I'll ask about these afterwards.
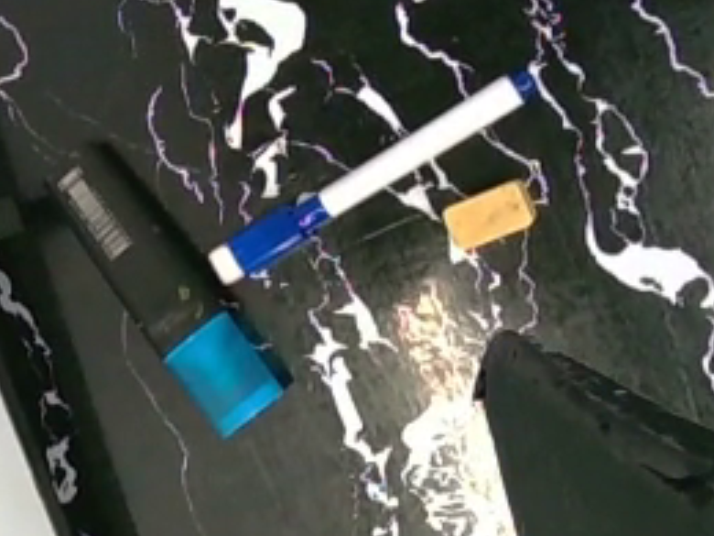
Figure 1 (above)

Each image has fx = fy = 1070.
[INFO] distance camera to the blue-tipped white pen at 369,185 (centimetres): 33
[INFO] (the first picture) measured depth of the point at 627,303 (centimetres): 33
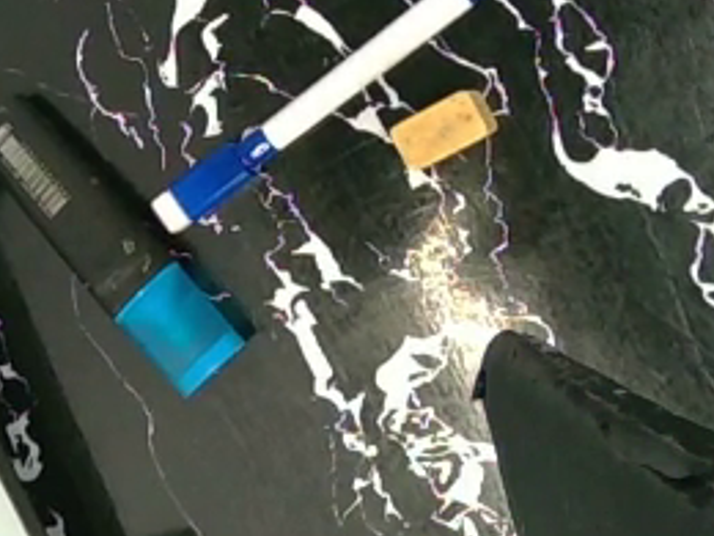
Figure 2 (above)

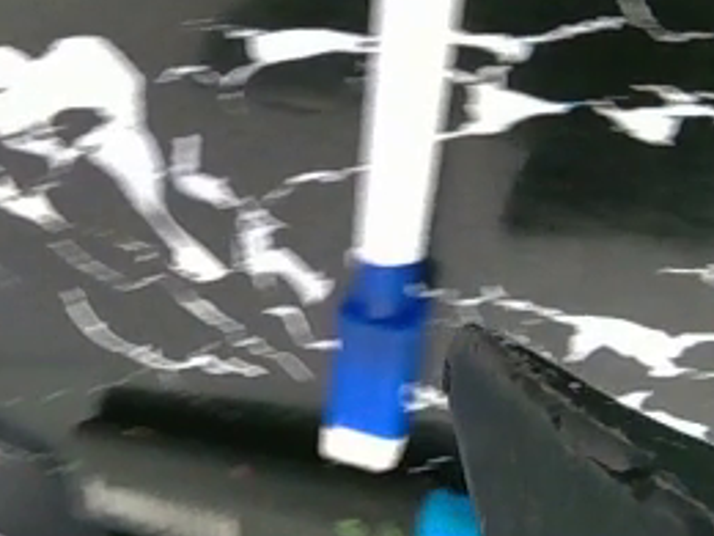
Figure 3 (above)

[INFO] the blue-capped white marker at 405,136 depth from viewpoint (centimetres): 16
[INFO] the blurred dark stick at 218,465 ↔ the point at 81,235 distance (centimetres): 5
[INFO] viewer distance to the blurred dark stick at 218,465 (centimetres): 20
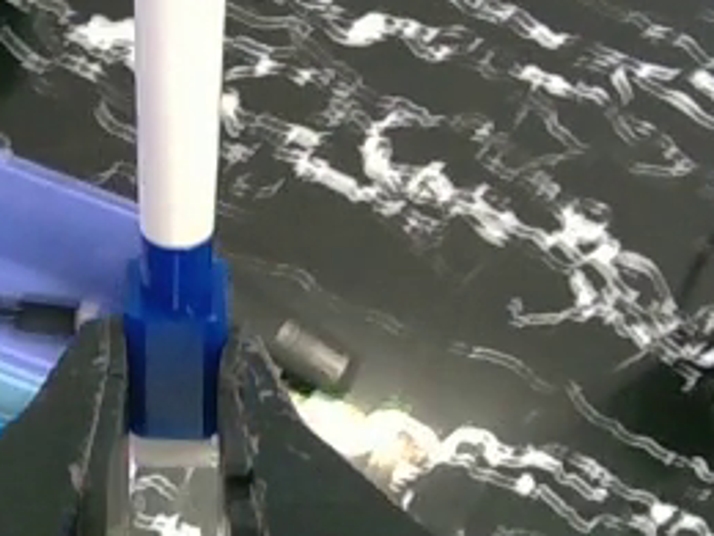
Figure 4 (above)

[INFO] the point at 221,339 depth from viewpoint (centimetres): 13
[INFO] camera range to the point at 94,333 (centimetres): 13
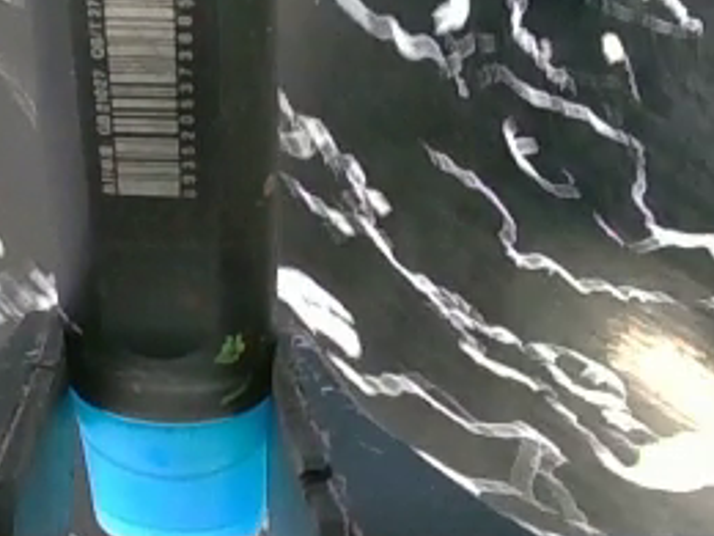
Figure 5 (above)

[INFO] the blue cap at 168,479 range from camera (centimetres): 14
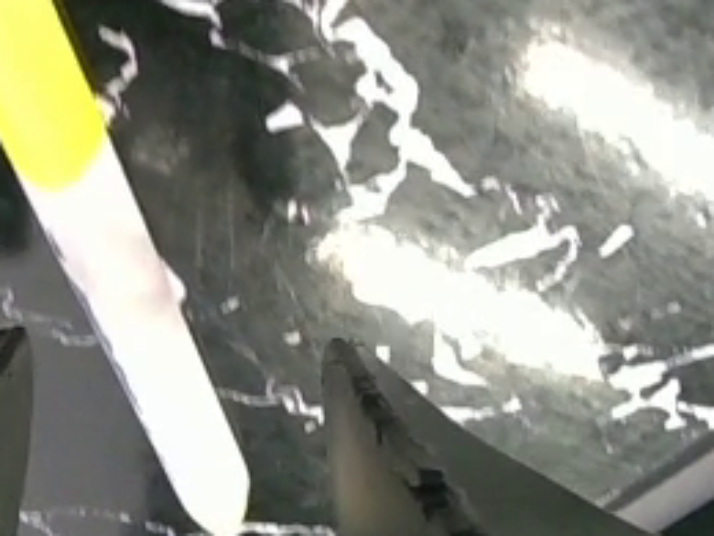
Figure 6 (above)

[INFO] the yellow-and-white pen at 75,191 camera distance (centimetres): 13
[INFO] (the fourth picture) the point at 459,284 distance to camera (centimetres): 52
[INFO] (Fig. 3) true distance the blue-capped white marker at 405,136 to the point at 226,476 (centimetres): 8
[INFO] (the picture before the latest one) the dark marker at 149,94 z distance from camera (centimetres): 11
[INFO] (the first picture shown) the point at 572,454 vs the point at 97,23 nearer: point at 572,454
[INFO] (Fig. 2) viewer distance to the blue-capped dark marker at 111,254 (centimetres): 31
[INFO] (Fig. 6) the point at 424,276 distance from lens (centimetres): 17
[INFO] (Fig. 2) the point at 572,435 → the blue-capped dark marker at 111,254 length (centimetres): 21
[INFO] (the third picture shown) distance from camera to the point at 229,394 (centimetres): 20
